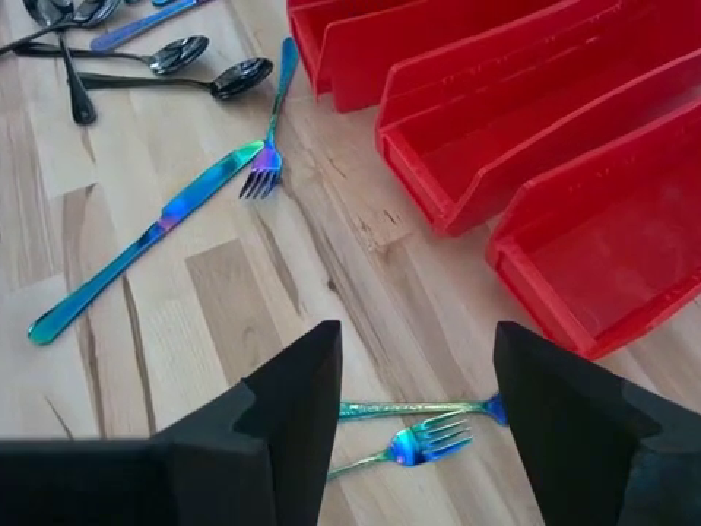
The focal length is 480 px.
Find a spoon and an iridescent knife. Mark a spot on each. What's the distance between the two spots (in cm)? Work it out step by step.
Spoon: at (180, 53), depth: about 44.4 cm
Iridescent knife: at (53, 322), depth: about 33.9 cm
Difference in the image plane: about 24.4 cm
Depth difference = 44.4 - 33.9 = 10.5 cm
Distance = sqrt(difference in the image plane^2 + depth difference^2) = sqrt(24.4^2 + 10.5^2) = 26.6 cm
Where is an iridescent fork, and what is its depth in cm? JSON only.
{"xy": [265, 177], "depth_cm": 39.3}
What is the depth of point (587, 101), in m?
0.428
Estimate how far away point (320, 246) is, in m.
0.369
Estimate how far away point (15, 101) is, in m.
0.436
